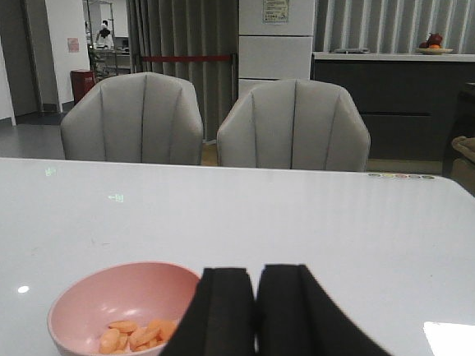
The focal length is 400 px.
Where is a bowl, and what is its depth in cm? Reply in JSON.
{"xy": [141, 292], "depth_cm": 41.3}
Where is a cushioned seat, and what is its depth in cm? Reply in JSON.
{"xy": [137, 117], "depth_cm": 142.5}
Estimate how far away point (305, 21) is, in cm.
298.2
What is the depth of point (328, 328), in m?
0.082
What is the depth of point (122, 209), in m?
0.697
